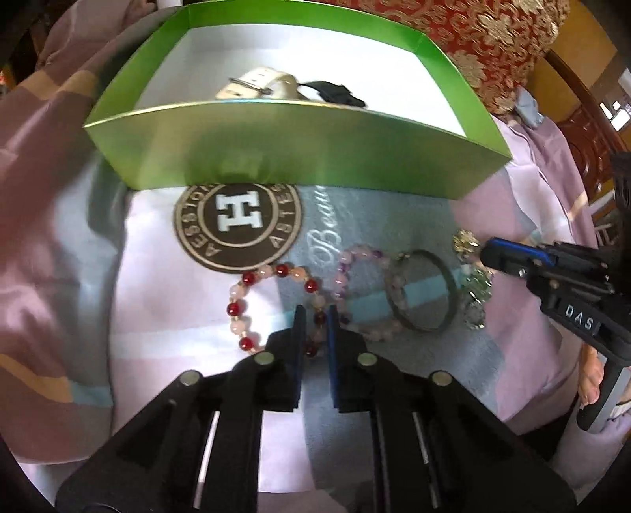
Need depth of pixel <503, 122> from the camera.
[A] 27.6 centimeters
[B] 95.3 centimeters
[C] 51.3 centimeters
[A] 27.6 centimeters

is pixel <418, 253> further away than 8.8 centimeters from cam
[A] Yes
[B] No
[A] Yes

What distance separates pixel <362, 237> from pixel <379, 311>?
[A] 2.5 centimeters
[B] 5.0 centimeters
[B] 5.0 centimeters

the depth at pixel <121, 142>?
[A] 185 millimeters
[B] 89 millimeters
[B] 89 millimeters

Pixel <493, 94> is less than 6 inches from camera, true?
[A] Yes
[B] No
[B] No

